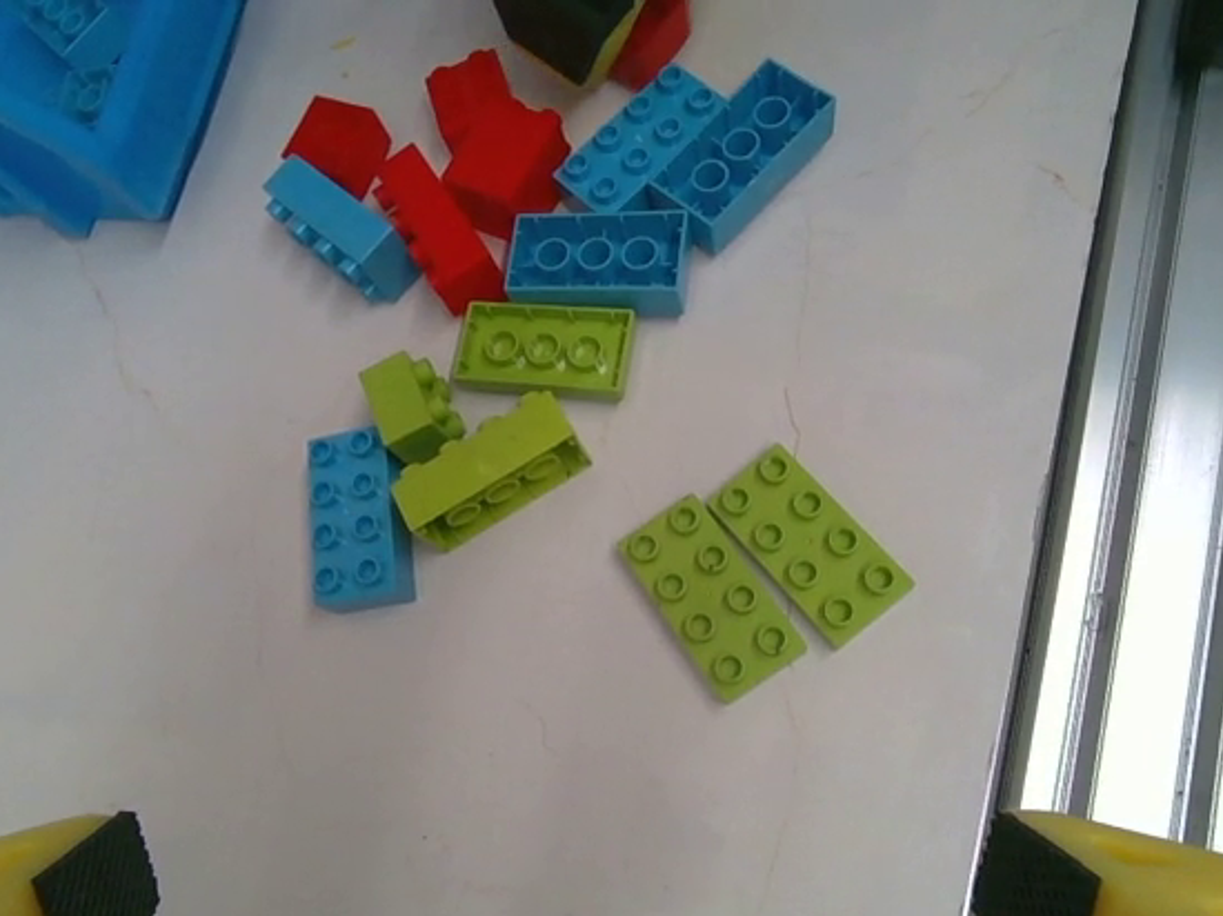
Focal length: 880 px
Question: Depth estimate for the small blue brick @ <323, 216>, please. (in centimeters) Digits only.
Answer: 33.6

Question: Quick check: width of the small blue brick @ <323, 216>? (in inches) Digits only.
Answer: 1.0

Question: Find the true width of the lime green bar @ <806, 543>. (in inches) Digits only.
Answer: 1.2

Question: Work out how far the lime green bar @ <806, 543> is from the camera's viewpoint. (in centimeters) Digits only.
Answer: 27.9

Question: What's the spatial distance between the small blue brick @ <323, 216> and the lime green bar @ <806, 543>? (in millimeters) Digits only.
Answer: 218

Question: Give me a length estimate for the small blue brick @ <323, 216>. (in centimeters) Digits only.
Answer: 6.9

